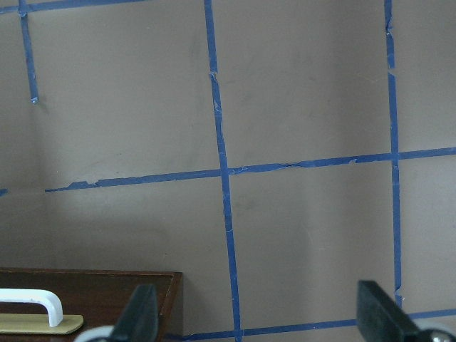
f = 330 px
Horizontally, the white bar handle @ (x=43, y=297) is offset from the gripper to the left.
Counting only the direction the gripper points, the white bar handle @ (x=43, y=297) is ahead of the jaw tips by 14 centimeters.
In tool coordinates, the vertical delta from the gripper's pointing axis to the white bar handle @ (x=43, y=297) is 7 centimeters down.
